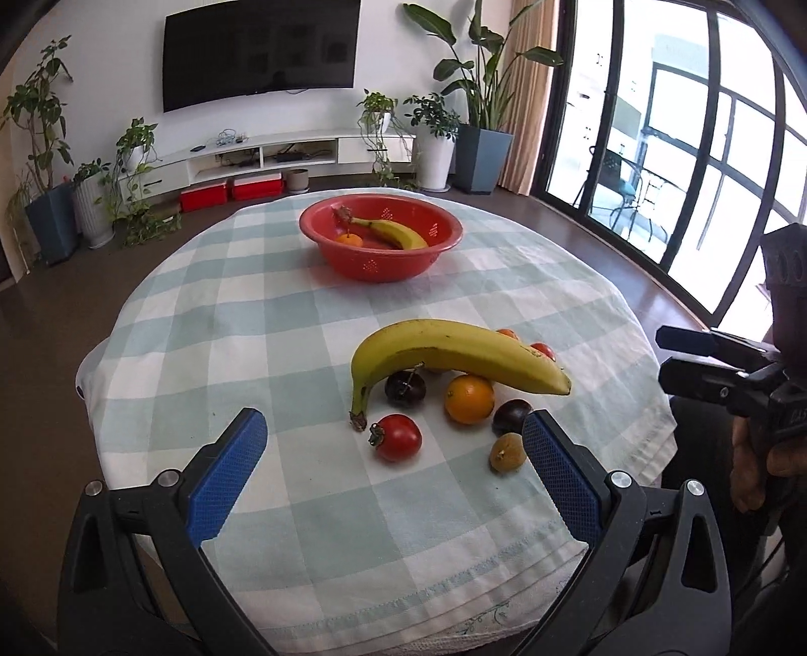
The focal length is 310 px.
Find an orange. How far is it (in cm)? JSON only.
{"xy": [469, 395], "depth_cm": 21.4}
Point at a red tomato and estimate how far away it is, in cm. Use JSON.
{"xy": [396, 438], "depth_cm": 18.8}
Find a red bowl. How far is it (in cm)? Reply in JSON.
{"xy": [373, 263], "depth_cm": 32.1}
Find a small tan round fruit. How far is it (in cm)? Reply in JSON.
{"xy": [508, 454], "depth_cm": 18.6}
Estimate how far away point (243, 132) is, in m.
1.700
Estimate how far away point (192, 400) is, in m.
0.212
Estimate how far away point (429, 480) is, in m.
0.190
